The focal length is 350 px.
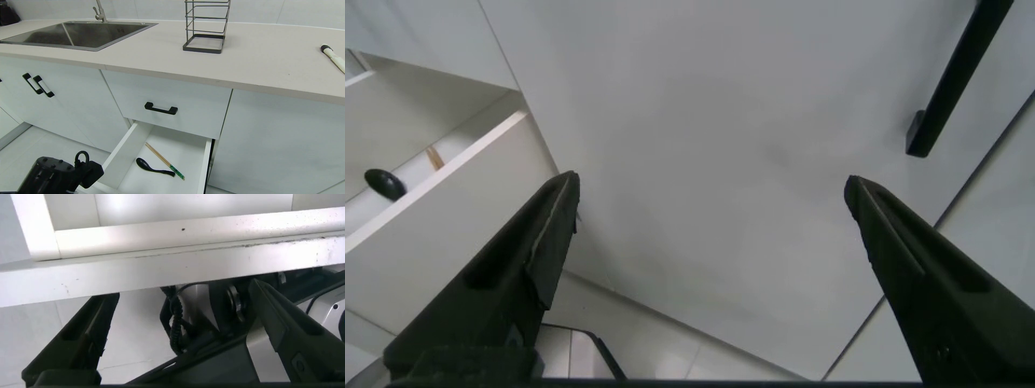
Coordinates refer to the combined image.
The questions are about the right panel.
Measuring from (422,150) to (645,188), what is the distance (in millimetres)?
567

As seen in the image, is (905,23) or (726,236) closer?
(905,23)

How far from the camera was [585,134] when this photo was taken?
366 mm

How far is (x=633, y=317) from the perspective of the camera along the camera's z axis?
2.240 ft

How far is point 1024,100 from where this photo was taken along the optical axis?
0.18m

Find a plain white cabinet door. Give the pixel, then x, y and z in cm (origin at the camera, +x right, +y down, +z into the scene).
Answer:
(754,161), at (5.5, -2.8, 28.9)

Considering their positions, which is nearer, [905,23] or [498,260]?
[498,260]

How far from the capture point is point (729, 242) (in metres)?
0.38

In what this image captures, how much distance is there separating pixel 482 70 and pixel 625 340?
508 millimetres

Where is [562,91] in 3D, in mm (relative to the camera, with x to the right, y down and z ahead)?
(-119, -100, 334)

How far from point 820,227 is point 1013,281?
13.7cm

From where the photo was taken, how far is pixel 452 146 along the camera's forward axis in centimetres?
69.4

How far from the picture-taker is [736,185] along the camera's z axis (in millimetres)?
319

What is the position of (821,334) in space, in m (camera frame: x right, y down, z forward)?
(0.159, 0.166, 0.418)

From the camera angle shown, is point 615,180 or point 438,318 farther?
point 615,180

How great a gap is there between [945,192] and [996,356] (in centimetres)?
20.9

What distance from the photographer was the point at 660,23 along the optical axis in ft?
0.79

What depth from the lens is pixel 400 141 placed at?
0.65 m
